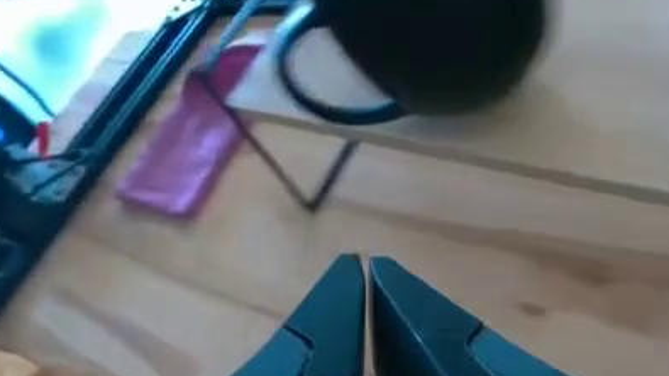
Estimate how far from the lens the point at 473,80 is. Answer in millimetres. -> 255 millimetres
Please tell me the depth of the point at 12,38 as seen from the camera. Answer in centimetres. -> 321 centimetres
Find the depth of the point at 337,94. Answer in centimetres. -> 35 centimetres
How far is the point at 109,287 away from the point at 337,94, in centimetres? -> 34 centimetres
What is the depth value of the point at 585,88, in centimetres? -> 28 centimetres
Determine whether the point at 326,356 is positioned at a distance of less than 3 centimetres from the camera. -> no
